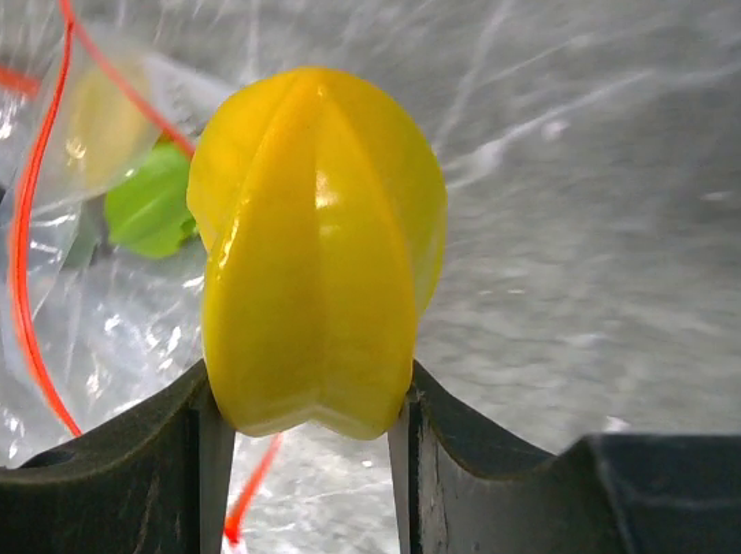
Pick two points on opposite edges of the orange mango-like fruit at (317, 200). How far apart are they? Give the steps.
Physical size ≈ 7.4 cm
Endpoints: (317, 69), (317, 420)
Apparent size = 420 - 69 = 351 px
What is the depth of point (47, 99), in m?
0.393
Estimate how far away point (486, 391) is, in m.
0.282
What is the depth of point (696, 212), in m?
0.242
